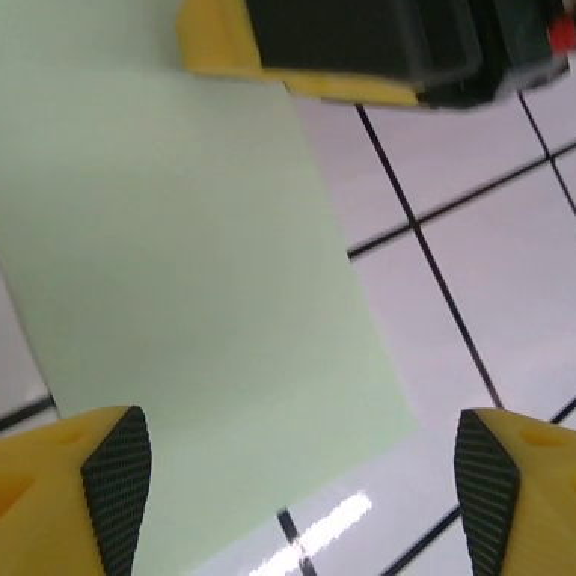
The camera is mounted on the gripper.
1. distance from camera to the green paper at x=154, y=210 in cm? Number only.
19.1
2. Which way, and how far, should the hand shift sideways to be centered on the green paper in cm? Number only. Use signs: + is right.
-4.7
